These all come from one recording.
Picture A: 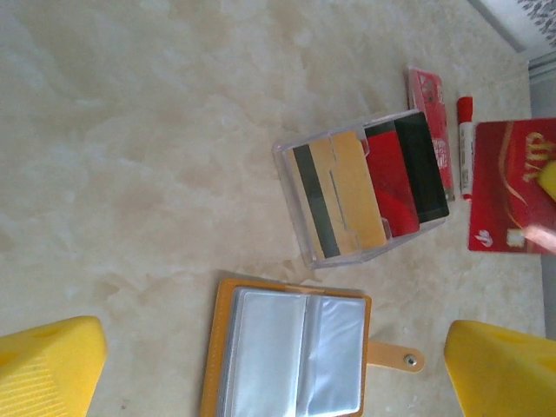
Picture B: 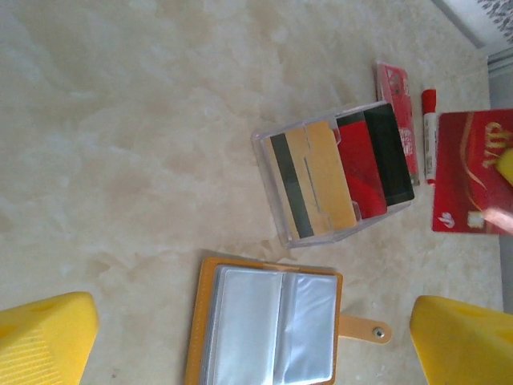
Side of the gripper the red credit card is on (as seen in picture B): right
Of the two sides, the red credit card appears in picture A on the right.
